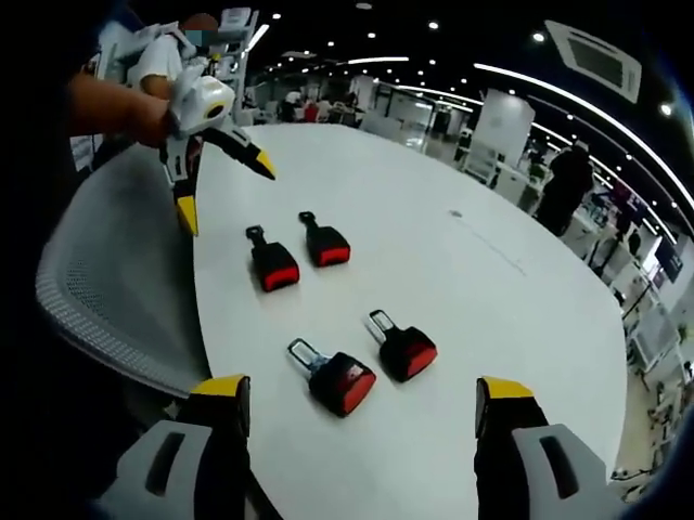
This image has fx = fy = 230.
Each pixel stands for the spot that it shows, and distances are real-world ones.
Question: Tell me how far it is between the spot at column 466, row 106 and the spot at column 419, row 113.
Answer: About 123.9cm.

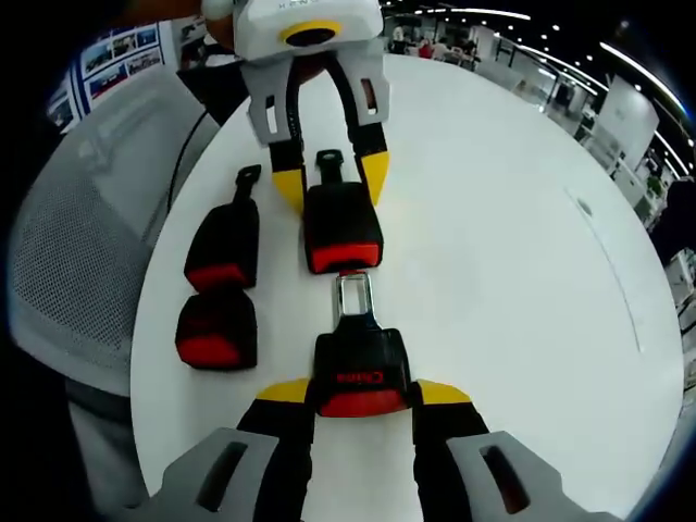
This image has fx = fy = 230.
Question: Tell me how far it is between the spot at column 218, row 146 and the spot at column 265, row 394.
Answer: About 36.4cm.

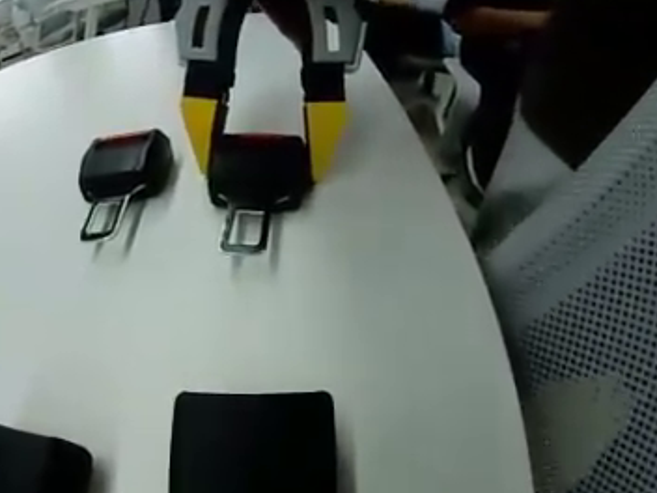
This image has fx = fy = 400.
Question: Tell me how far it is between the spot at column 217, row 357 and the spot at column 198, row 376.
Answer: About 1.1cm.

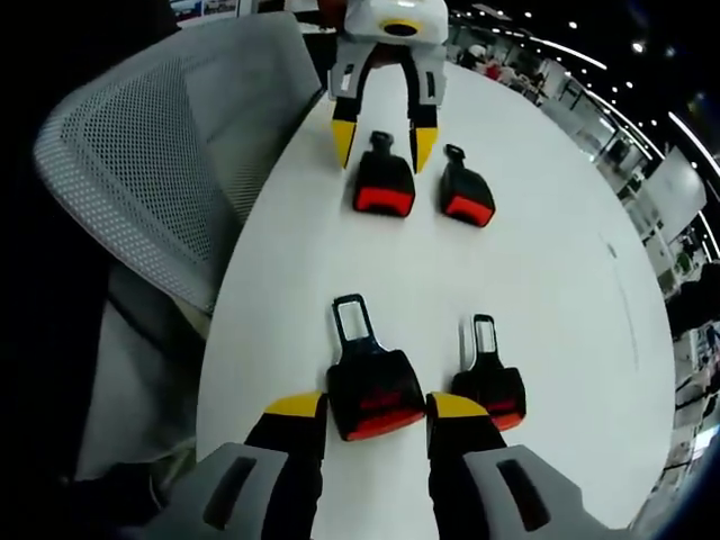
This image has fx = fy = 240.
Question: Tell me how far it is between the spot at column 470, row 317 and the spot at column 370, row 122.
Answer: About 30.6cm.

